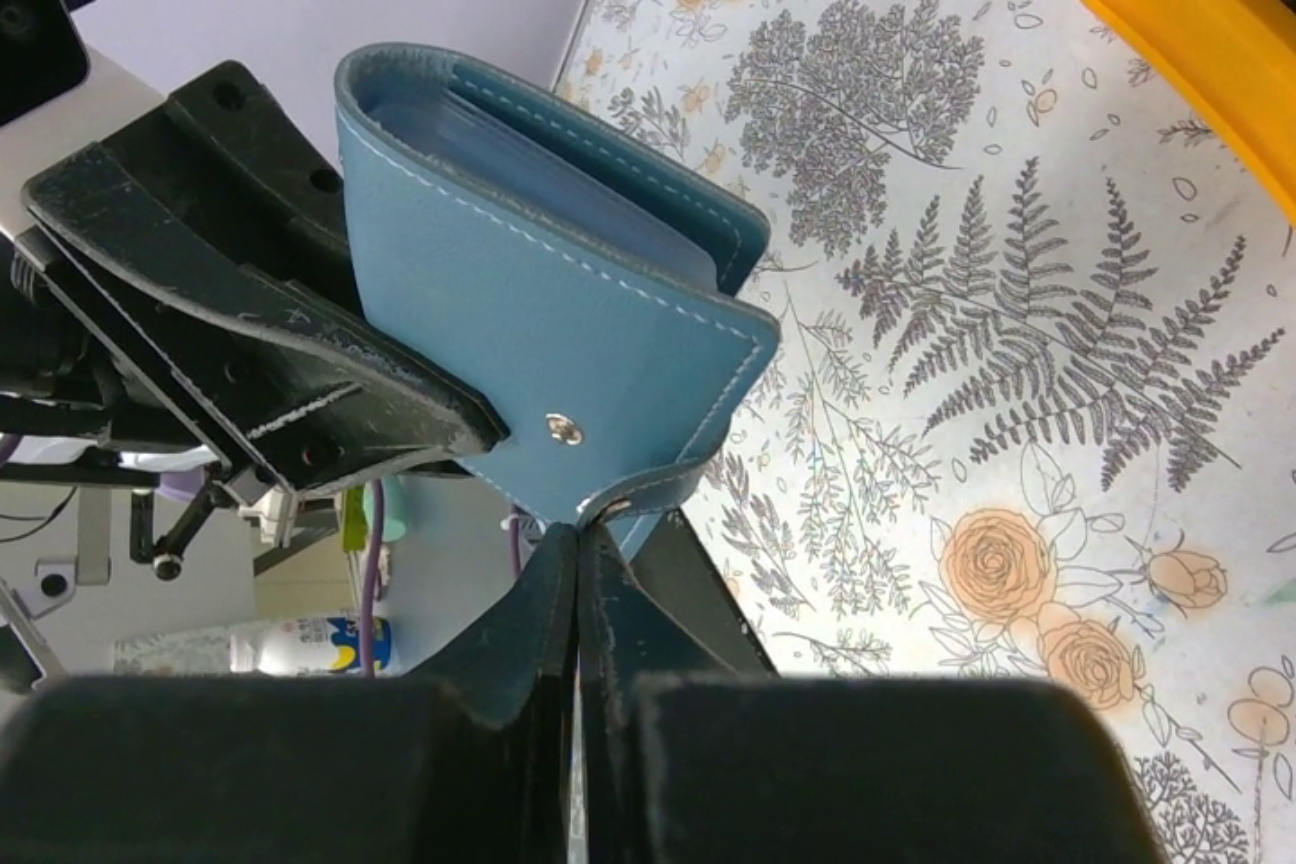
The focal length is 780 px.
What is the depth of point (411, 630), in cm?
80.4
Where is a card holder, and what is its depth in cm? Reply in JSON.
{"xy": [557, 256], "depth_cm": 11.6}
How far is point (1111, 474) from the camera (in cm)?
23.7
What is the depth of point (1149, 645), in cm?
22.6
